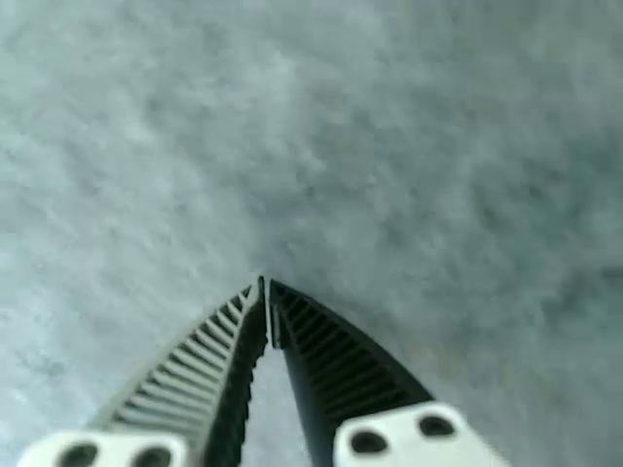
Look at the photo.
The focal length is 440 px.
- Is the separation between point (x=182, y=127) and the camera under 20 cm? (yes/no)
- yes
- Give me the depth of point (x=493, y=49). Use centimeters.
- The camera is 10.4 cm from point (x=493, y=49).
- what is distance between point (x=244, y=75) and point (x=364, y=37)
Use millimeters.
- About 31 mm.
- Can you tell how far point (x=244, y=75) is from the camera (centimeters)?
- It's 11.3 cm away.
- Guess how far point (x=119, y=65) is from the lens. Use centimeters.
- Roughly 11.6 cm.
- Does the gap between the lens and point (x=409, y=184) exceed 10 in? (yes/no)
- no
